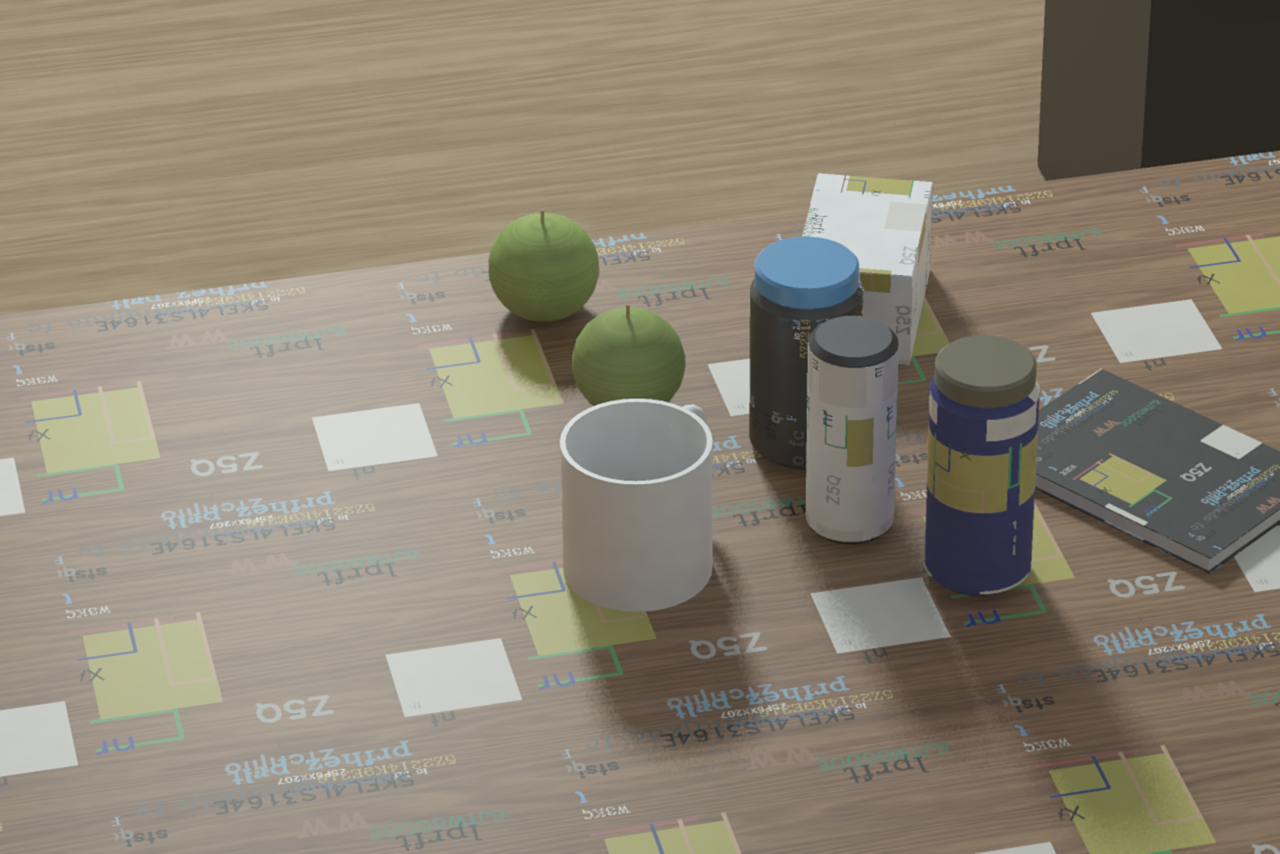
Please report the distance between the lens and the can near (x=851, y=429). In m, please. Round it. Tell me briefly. Its depth is about 2.7 m.
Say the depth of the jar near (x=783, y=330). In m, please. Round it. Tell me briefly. The depth is 2.7 m.
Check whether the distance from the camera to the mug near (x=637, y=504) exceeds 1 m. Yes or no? yes
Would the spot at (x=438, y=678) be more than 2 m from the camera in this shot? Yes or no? yes
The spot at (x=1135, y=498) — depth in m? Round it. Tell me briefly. 2.7 m.
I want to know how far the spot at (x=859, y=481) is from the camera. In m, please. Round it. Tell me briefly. 2.7 m or so.
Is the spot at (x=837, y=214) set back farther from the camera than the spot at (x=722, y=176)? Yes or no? no
